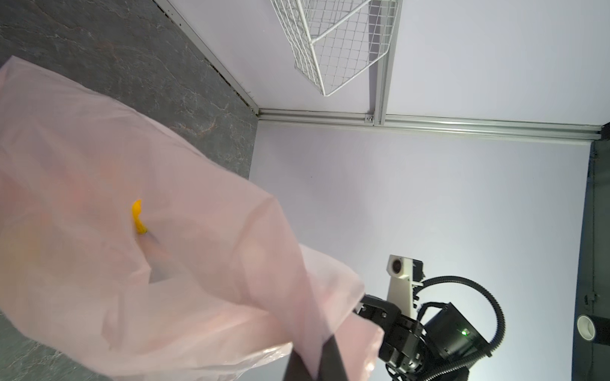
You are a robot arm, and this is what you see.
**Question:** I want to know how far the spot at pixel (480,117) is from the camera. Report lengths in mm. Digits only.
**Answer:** 692

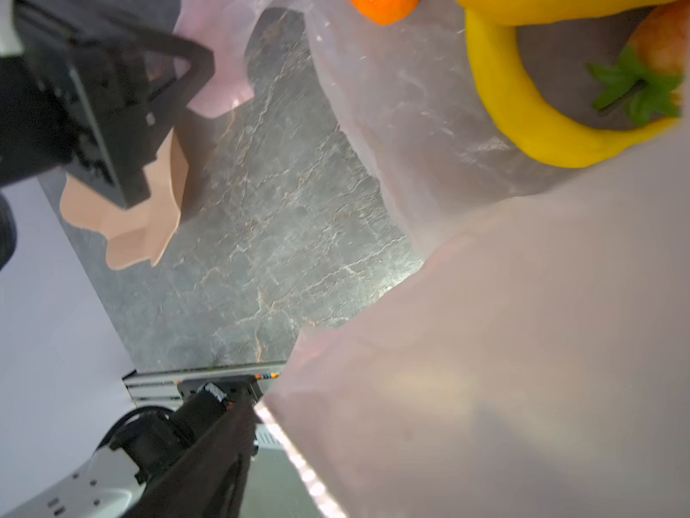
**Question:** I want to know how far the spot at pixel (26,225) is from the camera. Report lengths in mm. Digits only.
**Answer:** 564

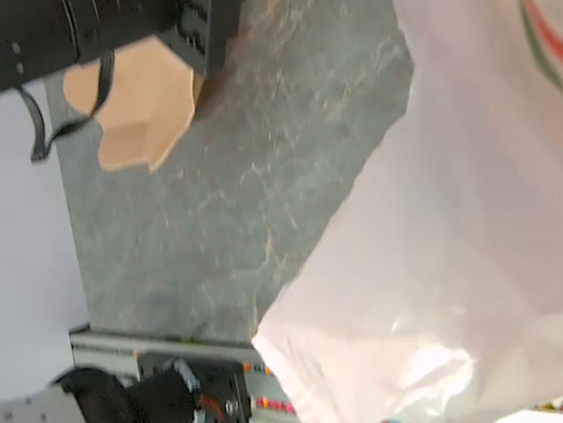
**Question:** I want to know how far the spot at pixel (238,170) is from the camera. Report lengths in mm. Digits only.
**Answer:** 502

